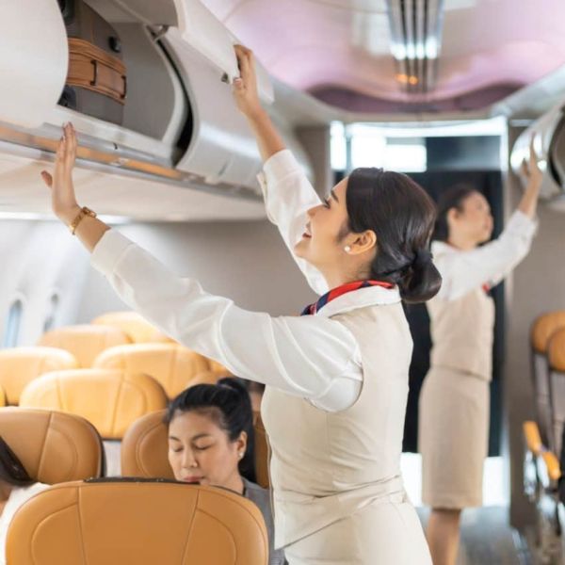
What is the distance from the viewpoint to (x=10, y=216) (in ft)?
18.8

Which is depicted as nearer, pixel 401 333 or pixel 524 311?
pixel 401 333

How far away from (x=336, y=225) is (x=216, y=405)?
1.37m

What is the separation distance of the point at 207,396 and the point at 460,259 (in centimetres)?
190

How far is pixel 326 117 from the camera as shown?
7867 mm

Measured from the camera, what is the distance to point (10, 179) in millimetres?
3275

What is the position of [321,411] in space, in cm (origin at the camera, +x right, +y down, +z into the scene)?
(9, 30, 232)

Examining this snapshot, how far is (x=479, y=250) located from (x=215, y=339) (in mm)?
3227

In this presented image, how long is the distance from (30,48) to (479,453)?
432 centimetres

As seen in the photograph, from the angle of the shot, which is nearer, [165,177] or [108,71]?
[108,71]

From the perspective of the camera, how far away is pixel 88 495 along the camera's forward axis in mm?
2443

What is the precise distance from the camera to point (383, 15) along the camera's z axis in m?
5.86

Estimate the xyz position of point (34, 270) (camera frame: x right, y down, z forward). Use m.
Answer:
(-1.64, -0.08, 6.58)

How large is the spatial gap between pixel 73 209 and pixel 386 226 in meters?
0.72

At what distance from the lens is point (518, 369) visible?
7758 millimetres

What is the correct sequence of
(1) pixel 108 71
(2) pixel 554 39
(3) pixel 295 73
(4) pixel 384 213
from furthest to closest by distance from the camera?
(3) pixel 295 73 > (2) pixel 554 39 > (1) pixel 108 71 > (4) pixel 384 213

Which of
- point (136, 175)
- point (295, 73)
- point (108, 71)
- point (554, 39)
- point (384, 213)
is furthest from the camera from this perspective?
point (295, 73)

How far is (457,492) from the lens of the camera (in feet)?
18.9

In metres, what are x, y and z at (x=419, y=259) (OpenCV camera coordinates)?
(0.34, -0.06, 2.46)

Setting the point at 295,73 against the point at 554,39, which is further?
the point at 295,73

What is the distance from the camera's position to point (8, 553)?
242 cm

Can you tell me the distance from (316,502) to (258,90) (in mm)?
1751

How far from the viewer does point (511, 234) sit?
4941mm
